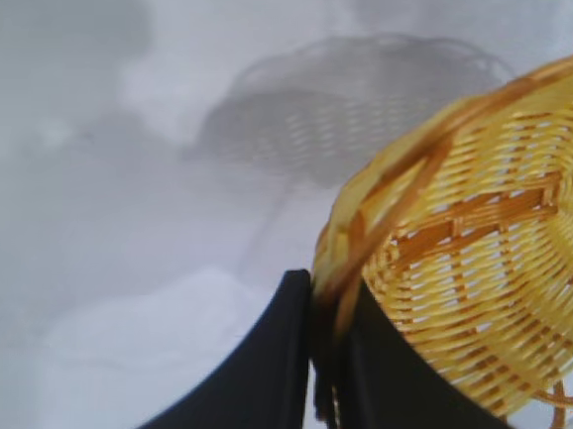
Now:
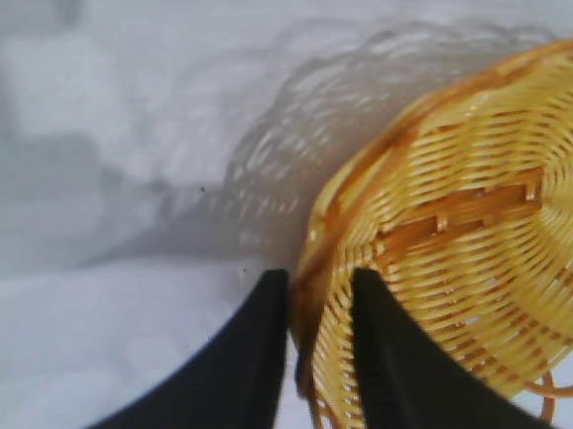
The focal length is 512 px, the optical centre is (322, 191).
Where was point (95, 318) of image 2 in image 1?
[244, 261]
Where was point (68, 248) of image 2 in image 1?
[219, 225]
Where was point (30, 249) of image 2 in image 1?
[201, 230]
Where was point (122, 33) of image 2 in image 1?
[213, 102]
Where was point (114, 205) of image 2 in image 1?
[236, 197]
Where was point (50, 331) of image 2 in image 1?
[222, 271]
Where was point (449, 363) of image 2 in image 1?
on the gripper
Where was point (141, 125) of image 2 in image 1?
[237, 149]
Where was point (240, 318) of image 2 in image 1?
on the gripper
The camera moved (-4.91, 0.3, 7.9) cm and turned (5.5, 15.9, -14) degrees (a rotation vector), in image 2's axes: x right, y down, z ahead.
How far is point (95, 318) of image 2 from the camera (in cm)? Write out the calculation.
In image 1: (244, 261)
Lens distortion: small
With the camera's turn undone = (244, 261) rotated by (-5.5, -15.9, 14) degrees = (63, 279)
Disparity in y = 279 − 318 = -39 px
Pixels from centre = 279 − 191 = 88 px
Depth = (focal length × move down − pixels from centre × move ahead) ÷ disparity = (512 × 0.3 − 88 × 7.9) ÷ (-39) = (153.6 − 695.2) ÷ (-39) = -541.6 ÷ (-39) = 13.9 cm
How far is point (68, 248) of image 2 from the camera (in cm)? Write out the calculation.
In image 1: (219, 225)
Lens distortion: small
With the camera's turn undone = (219, 225) rotated by (-5.5, -15.9, 14) degrees = (45, 233)
Disparity in x = 45 − 68 = -23 px
Pixels from centre = 45 − 322 = -277 px
Depth = (focal length × move right − pixels from centre × move ahead) ÷ disparity = (512 × (-4.91) − (-277) × 7.9) ÷ (-23) = (-2513.92 − (-2188.3)) ÷ (-23) = -325.62 ÷ (-23) = 14.2 cm
